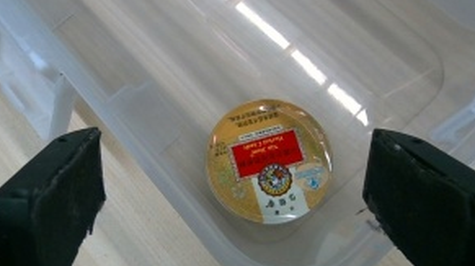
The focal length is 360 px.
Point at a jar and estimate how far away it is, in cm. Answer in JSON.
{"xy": [266, 160], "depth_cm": 19.3}
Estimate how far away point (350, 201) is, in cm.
21.2
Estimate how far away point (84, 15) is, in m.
0.256
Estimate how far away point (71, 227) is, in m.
0.077
